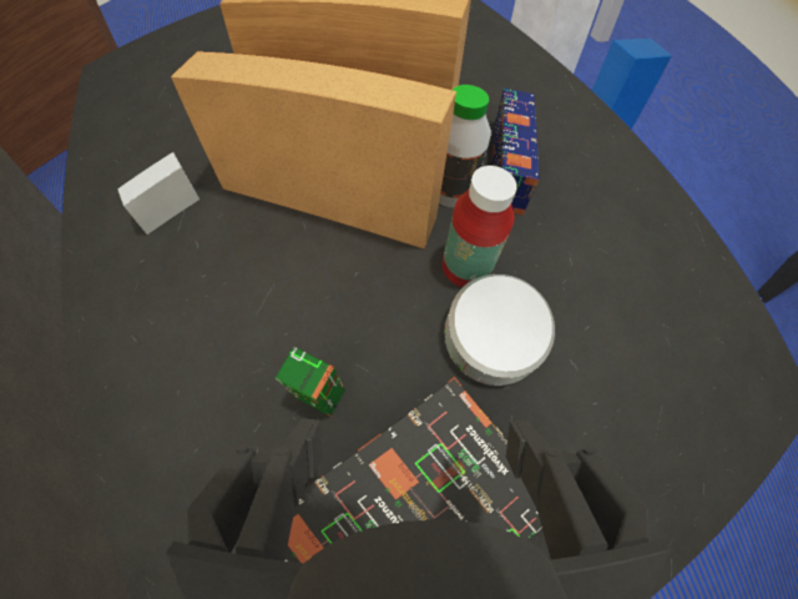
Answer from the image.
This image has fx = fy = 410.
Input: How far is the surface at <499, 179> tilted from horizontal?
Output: 0 degrees
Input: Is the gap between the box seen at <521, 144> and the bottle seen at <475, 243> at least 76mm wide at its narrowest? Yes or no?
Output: no
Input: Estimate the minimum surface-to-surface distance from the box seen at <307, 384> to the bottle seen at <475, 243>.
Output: 129mm
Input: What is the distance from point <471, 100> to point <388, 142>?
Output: 83mm
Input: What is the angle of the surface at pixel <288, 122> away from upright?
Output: 0 degrees
